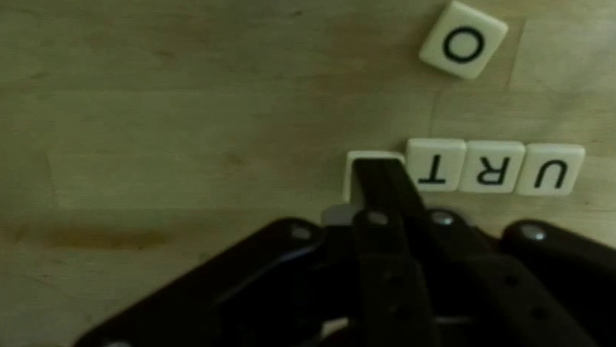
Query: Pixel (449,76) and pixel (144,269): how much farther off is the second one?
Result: Approx. 3.9cm.
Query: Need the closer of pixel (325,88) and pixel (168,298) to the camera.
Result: Pixel (168,298).
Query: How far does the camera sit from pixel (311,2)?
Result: Approx. 15.1cm.
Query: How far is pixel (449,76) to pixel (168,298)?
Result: Approx. 10.9cm.
